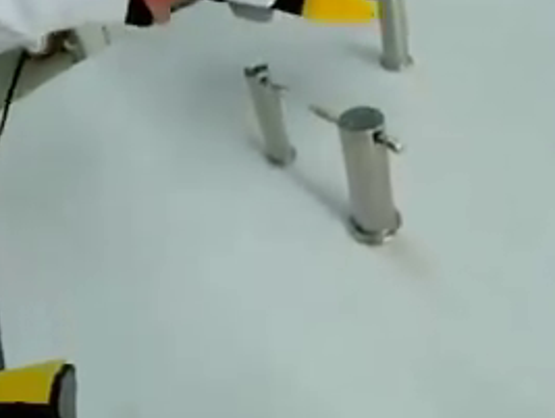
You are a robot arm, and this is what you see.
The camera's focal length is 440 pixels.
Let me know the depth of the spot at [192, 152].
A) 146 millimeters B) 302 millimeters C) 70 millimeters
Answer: B
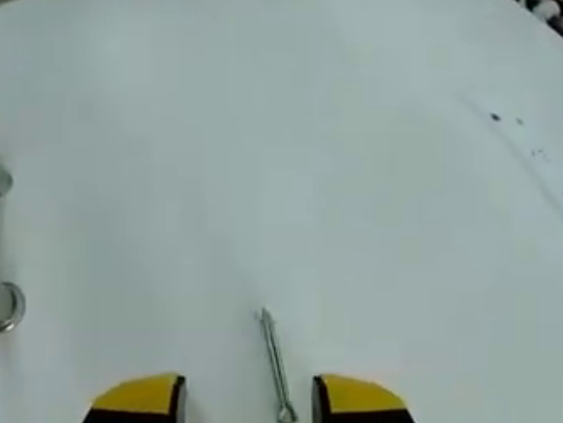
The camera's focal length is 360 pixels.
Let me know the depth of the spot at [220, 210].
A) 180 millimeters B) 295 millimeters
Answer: A
